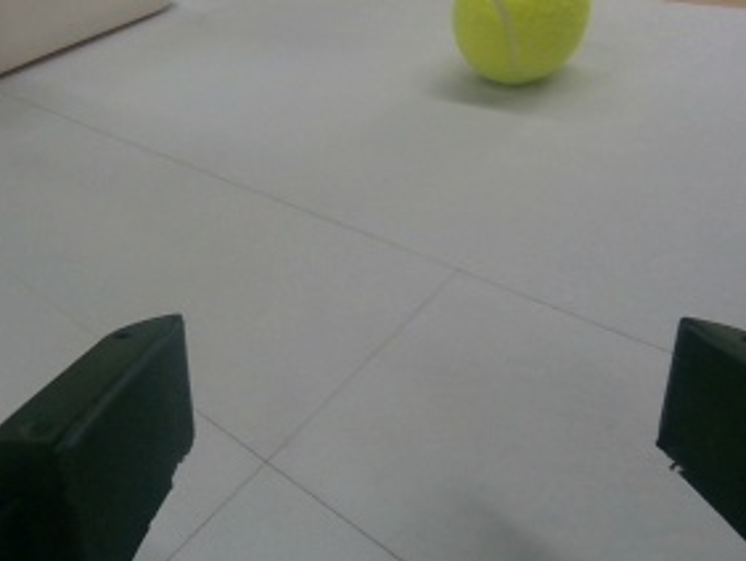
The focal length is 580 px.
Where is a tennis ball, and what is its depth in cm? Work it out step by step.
Location: (519, 35)
Endpoints: (458, 42), (578, 42)
Size in the image = 578 - 458 = 120 px
Actual size ≈ 5.7 cm
Distance = focal length * actual size / size in the image = 580 * 5.7 / 120 = 27.6 cm
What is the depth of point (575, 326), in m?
0.175
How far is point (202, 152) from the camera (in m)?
0.280
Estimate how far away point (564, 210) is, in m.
0.217
